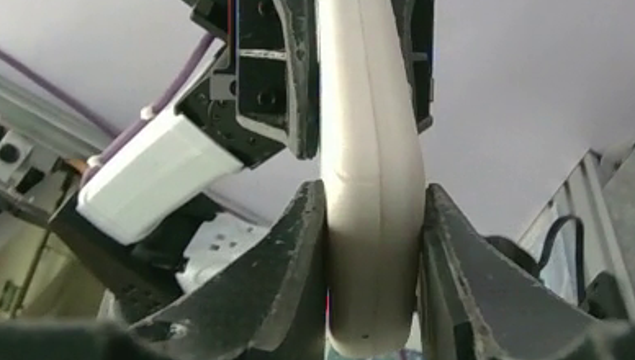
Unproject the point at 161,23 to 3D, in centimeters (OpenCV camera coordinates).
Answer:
(-17.1, -17.4, 79.0)

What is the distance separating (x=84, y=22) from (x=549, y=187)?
555mm

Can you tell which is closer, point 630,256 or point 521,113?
point 630,256

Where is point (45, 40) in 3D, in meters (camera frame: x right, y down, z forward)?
(-0.311, -0.162, 0.832)

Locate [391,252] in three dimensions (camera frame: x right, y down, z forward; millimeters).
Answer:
(13, 12, 120)

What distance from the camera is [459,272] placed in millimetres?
95

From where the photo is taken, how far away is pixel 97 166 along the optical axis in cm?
51.7

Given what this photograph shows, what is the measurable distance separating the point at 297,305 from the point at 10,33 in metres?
0.85

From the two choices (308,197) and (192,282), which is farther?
(192,282)

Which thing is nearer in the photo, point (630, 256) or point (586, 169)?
point (630, 256)

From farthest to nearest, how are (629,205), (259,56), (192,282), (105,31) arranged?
(105,31) → (629,205) → (192,282) → (259,56)

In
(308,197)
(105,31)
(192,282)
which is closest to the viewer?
(308,197)

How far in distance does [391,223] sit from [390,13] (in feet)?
0.18

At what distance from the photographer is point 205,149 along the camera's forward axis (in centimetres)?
42.5

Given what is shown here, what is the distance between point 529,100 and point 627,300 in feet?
0.90

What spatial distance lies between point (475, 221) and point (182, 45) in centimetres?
39.0

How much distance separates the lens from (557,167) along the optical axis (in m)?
0.77

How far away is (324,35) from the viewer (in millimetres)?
144

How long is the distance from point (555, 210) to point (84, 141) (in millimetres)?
543

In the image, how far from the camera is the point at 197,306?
86 millimetres

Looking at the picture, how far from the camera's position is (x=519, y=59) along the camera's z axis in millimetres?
718

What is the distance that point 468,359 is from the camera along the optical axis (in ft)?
0.22

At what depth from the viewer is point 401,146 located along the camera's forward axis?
11.7 centimetres
